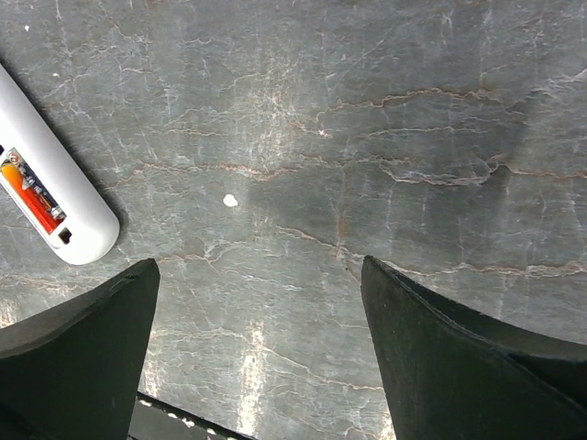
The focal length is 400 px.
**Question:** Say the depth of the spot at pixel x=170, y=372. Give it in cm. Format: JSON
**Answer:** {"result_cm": 24.1}

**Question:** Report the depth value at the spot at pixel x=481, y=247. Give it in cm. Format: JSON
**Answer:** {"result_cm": 16.1}

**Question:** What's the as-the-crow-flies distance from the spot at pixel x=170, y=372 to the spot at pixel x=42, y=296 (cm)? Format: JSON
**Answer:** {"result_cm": 10.4}

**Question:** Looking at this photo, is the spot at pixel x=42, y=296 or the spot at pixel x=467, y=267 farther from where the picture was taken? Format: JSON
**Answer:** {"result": "spot at pixel x=42, y=296"}

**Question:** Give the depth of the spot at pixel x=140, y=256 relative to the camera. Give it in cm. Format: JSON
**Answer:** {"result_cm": 21.6}

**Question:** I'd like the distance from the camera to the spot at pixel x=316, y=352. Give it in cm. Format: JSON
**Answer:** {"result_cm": 20.2}

